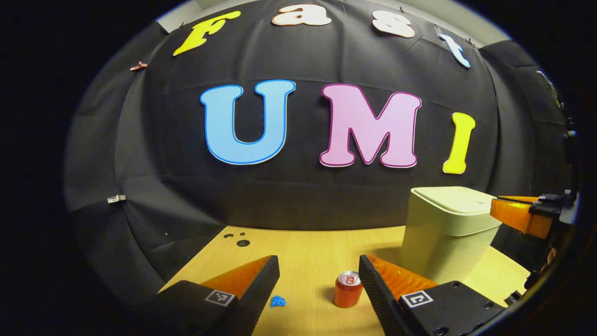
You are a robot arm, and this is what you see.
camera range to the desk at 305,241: 589 mm
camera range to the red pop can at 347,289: 247 mm
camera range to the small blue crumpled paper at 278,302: 285 mm
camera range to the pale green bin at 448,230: 176 mm
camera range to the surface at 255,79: 525 mm
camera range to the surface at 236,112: 547 mm
